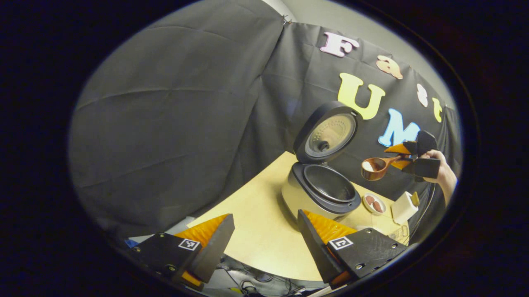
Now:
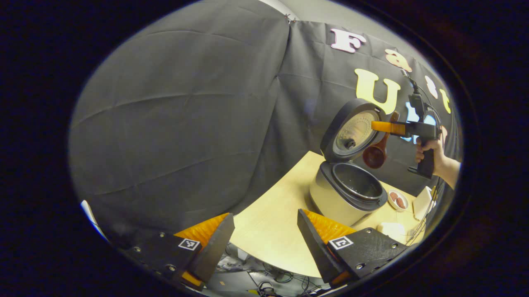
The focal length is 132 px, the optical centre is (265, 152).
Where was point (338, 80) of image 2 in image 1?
[321, 83]
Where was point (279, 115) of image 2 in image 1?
[258, 114]
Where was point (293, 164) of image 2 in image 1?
[268, 164]
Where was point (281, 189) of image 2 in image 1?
[254, 189]
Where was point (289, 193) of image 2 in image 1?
[262, 193]
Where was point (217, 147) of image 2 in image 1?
[193, 143]
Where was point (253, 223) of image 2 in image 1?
hidden
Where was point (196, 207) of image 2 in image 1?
[172, 203]
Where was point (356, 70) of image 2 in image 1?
[341, 74]
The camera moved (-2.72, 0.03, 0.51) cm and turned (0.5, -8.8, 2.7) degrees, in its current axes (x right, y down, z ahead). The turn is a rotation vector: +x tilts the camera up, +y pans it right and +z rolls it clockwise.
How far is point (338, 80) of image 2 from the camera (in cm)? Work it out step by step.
Same point in image 1: (321, 83)
Lens distortion: too large to triangulate
Depth by eye ≈ 66.4 cm
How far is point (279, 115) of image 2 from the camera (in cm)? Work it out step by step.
Same point in image 1: (258, 114)
Lens distortion: too large to triangulate
Depth by eye ≈ 94.4 cm
